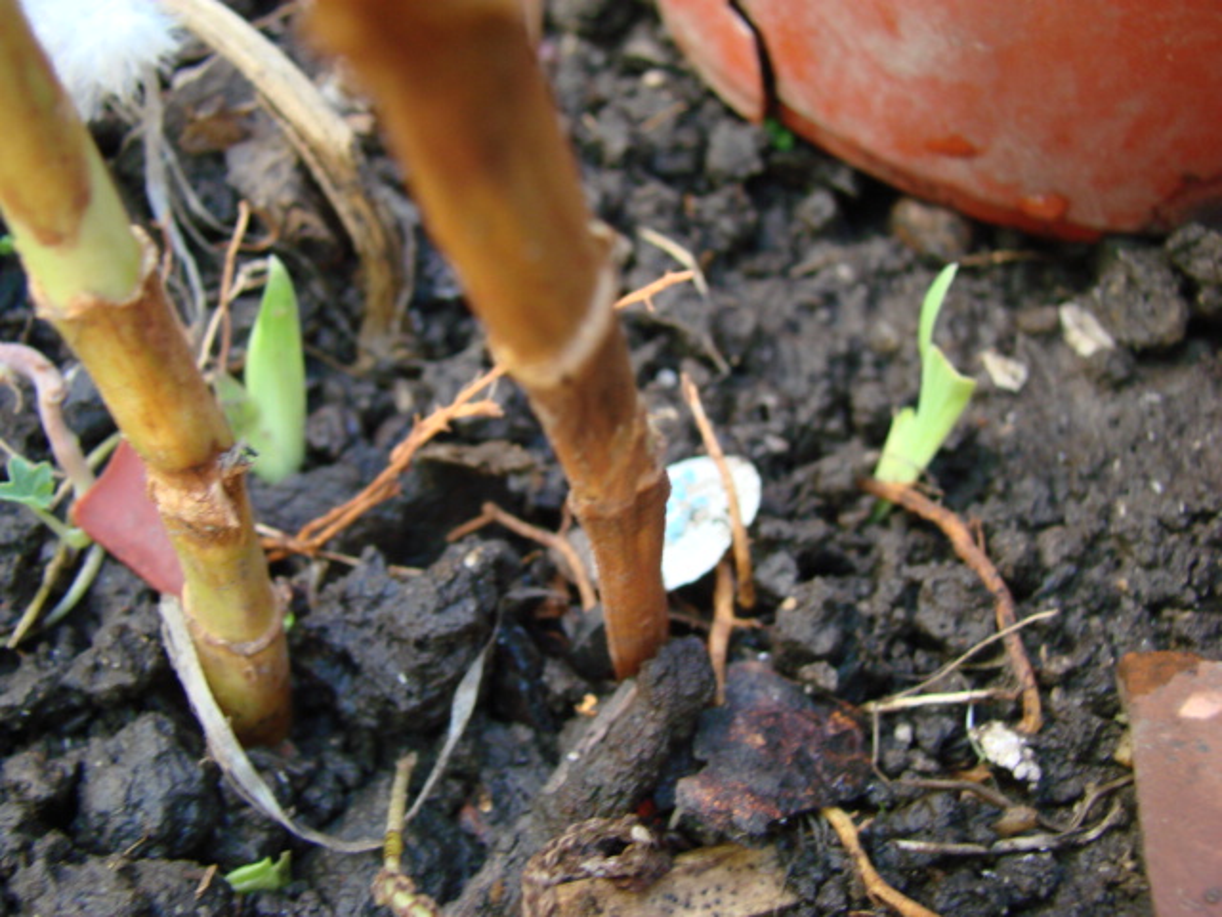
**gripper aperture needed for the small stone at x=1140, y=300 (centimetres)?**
2.0 cm

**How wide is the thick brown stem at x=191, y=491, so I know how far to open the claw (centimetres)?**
1.3 cm

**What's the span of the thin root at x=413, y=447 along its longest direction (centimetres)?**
8.9 cm

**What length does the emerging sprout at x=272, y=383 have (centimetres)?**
4.0 cm

